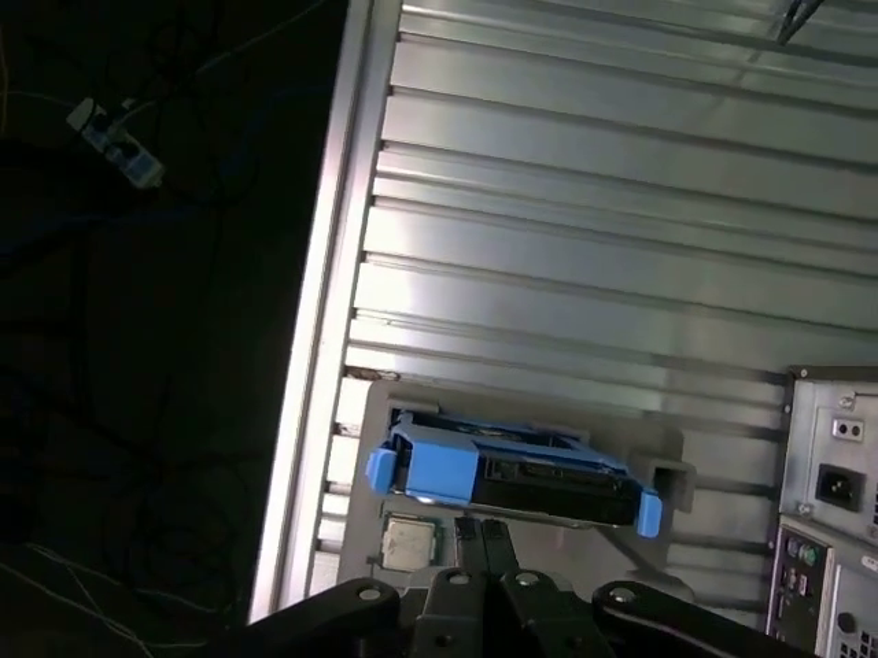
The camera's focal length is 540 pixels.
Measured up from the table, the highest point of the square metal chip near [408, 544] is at 2 cm.
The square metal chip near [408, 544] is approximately 3 cm in width.
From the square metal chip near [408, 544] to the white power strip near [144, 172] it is 116 cm.
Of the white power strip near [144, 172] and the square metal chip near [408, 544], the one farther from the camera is the white power strip.
